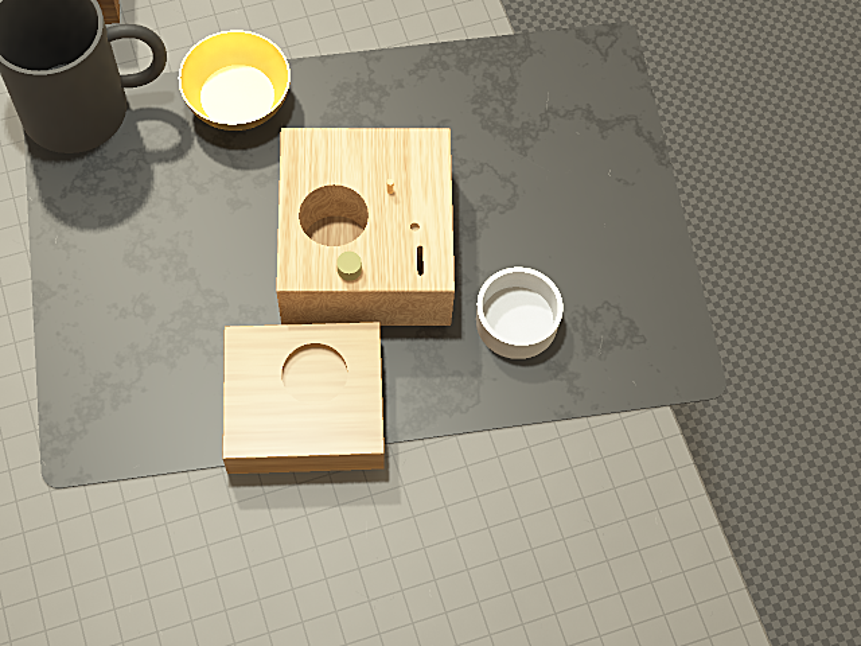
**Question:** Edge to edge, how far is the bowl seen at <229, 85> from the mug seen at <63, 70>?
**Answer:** about 1.1cm

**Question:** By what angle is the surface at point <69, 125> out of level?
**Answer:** about 90 degrees

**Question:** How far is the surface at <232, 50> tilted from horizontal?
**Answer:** about 60 degrees

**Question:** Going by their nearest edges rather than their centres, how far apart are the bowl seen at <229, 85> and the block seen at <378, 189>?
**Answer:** about 2.8cm

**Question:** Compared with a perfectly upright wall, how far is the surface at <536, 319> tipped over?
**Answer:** about 90 degrees

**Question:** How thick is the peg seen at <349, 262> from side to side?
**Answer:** about 1.6cm

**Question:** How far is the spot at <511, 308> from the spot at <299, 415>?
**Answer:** about 17.3cm

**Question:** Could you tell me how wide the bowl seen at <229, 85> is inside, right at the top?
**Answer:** about 7.7cm

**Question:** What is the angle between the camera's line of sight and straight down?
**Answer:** about 24 degrees

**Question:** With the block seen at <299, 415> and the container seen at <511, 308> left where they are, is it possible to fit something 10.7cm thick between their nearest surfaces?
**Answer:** no

